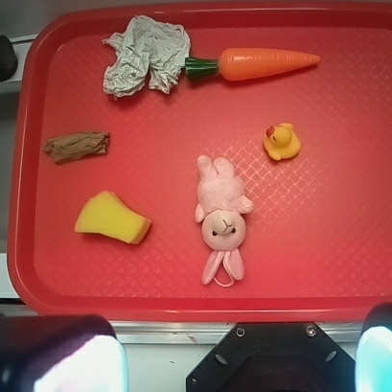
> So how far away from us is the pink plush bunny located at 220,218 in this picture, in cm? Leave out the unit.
25.5
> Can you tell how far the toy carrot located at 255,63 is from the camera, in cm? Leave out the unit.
28.7
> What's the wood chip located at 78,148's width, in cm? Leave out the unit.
2.4
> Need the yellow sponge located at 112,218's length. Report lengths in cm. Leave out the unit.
5.9
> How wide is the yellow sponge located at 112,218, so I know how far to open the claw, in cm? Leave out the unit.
3.4
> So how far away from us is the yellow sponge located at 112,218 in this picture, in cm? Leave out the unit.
26.4
